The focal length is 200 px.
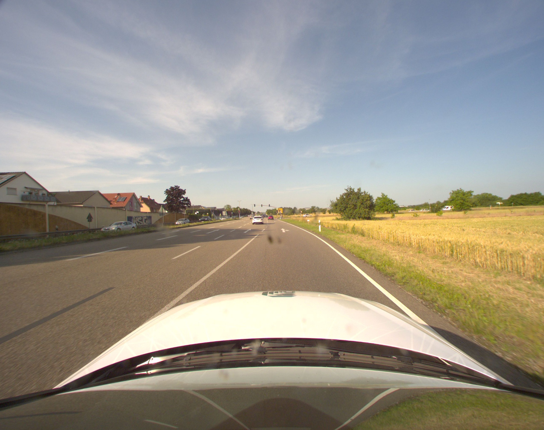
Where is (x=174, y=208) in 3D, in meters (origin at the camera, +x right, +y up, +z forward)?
(-31.19, 1.64, 62.85)

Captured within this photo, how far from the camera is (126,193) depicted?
67.1 metres

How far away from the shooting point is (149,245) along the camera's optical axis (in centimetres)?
1054

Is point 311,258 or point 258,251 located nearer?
point 311,258

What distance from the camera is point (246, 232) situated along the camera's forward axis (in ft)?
60.6

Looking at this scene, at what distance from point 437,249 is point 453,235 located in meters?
1.94

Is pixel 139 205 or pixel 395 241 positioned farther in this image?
pixel 139 205

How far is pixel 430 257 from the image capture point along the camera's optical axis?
7064 mm

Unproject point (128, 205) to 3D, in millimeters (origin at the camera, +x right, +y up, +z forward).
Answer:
(-47583, 2640, 65687)

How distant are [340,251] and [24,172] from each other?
5761 centimetres

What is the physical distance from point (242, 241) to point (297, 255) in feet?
16.5

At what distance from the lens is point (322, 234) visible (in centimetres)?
1513

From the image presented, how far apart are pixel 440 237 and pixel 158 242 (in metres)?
14.3

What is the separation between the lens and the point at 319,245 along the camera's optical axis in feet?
32.8

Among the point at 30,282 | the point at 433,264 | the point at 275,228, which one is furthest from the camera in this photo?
the point at 275,228

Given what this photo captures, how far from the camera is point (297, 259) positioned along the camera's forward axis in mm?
6961

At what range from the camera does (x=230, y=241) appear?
38.7 feet

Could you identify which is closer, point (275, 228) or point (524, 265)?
point (524, 265)

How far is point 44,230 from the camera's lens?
21.0 m

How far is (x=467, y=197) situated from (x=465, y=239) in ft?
293

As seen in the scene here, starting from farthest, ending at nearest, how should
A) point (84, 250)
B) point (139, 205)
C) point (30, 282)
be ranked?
point (139, 205) > point (84, 250) > point (30, 282)

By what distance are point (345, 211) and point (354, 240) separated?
22064 mm

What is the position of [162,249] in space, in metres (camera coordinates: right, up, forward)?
(-5.23, -1.61, 9.42)
